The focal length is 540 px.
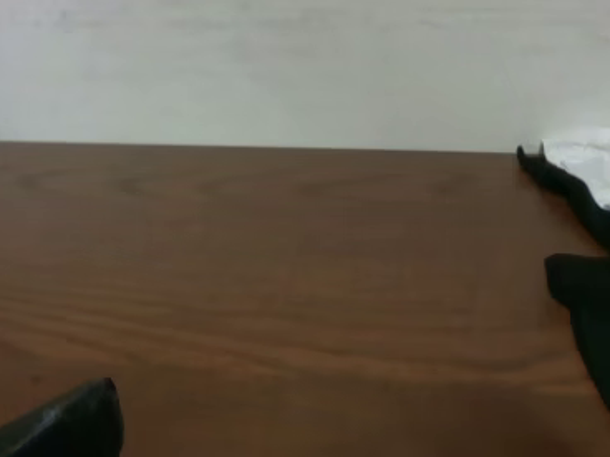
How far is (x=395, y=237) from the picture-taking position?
45.9 cm

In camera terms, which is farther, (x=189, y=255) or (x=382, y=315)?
(x=189, y=255)

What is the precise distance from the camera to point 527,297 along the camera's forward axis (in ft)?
1.226

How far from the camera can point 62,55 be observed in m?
0.639

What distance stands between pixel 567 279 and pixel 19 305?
15.66 inches

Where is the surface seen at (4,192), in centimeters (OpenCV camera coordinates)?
(-30.5, -3.7, 59.7)

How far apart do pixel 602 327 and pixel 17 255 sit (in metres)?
0.463

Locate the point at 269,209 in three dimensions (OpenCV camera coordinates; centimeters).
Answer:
(-3.1, -1.8, 51.9)

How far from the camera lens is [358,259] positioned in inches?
17.20

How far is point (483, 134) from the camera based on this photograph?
22.78 inches

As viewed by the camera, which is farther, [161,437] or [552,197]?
[552,197]

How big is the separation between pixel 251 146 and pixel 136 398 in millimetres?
377

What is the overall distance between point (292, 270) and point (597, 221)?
10.25 inches

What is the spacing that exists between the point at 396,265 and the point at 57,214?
33.3 cm

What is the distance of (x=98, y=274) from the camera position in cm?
45.3

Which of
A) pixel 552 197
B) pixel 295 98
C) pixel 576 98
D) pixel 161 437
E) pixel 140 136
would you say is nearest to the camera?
pixel 161 437

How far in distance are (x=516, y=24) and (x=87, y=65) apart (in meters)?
0.470

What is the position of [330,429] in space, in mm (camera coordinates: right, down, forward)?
(15, 111, 298)

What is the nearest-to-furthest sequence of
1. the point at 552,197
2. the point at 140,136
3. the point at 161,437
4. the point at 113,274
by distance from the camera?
the point at 161,437
the point at 113,274
the point at 552,197
the point at 140,136

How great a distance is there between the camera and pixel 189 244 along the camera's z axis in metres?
0.478

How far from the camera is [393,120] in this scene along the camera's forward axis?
0.592 meters

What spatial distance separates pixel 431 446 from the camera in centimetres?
28.0
